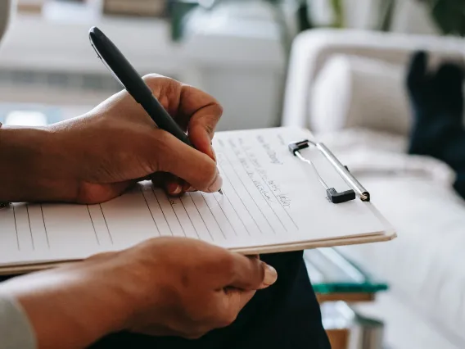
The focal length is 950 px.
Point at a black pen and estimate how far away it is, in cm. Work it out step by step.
Pixel: (134, 84)
Opposite edges: (90, 29), (221, 192)
Apparent size = sqrt((221 - 90)^2 + (192 - 29)^2) = 209 px
Physical size: about 13.2 cm
Depth = focal length * physical size / apparent size = 950 * 13.2 / 209 = 60.0 cm
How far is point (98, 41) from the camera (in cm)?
58.3
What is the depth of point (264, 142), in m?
0.735
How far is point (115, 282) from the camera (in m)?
0.534
